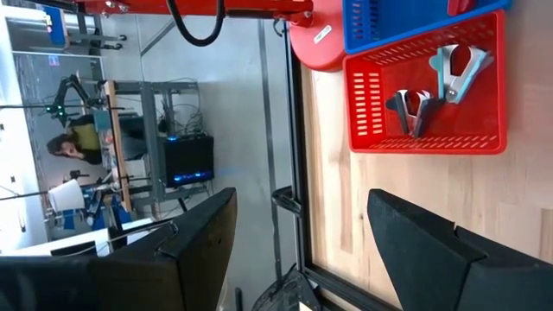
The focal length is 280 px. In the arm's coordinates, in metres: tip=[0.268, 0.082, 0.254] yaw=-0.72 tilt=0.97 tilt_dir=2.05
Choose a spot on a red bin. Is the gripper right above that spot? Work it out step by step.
Red bin: pixel (363, 104)
Spot straight below the gripper: (510, 168)
Error right in the image ≈ -0.136 m
Error up in the image ≈ 0.073 m
Image right, in the arm's axes = (cos(yaw), sin(yaw)) = (cos(-0.72), sin(-0.72)) = (0.752, -0.659)
Image up, in the arm's axes = (-sin(yaw), cos(yaw)) = (0.659, 0.752)
Move = error right * image right + error up * image up = -0.136 * (0.752, -0.659) + 0.073 * (0.659, 0.752) = (-0.054, 0.145) m
Target = tip + move = (0.268, 0.082) + (-0.054, 0.145) = (0.214, 0.227) m
Distance to move = sqrt((-0.054)^2 + 0.145^2) = 0.155 m
Lined up (within 0.02 m)? 0.155 >= 0.02, so no
